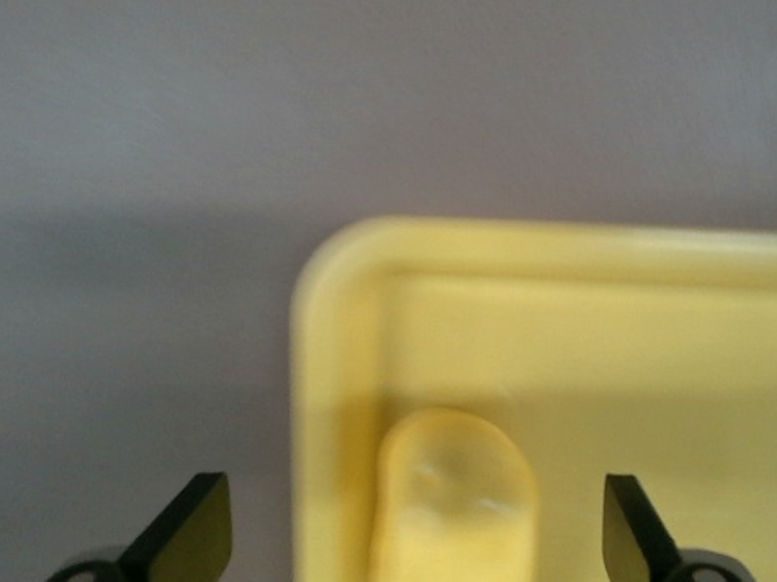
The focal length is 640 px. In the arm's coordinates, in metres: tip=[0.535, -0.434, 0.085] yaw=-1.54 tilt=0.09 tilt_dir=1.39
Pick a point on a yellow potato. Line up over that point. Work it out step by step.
Yellow potato: at (453, 530)
Spot straight below the gripper: (446, 432)
Gap right in the picture ≈ 0.004 m
Gap up in the picture ≈ -0.028 m
Picture right, in the arm's axes = (cos(yaw), sin(yaw)) = (cos(-1.54), sin(-1.54)) = (0.031, -1.000)
Picture up, in the arm's axes = (-sin(yaw), cos(yaw)) = (1.000, 0.031)
Move = gap right · picture right + gap up · picture up = 0.004 · (0.031, -1.000) + (-0.028) · (1.000, 0.031) = (-0.028, -0.005) m
Target = tip + move = (0.535, -0.434) + (-0.028, -0.005) = (0.507, -0.439) m
Distance to move = √((-0.028)² + (-0.005)²) = 0.028 m
Lined up before moving (within 0.02 m)? 0.028 ≥ 0.02, so no
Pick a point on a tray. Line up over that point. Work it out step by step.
Tray: at (746, 370)
Spot straight below the gripper: (446, 432)
Gap right in the picture ≈ 0.112 m
Gap up in the picture ≈ 0.020 m
Picture right, in the arm's axes = (cos(yaw), sin(yaw)) = (cos(-1.54), sin(-1.54)) = (0.031, -1.000)
Picture up, in the arm's axes = (-sin(yaw), cos(yaw)) = (1.000, 0.031)
Move = gap right · picture right + gap up · picture up = 0.112 · (0.031, -1.000) + 0.020 · (1.000, 0.031) = (0.023, -0.111) m
Target = tip + move = (0.535, -0.434) + (0.023, -0.111) = (0.558, -0.545) m
Distance to move = √(0.023² + (-0.111)²) = 0.113 m
Lined up before moving (within 0.02 m)? 0.113 ≥ 0.02, so no
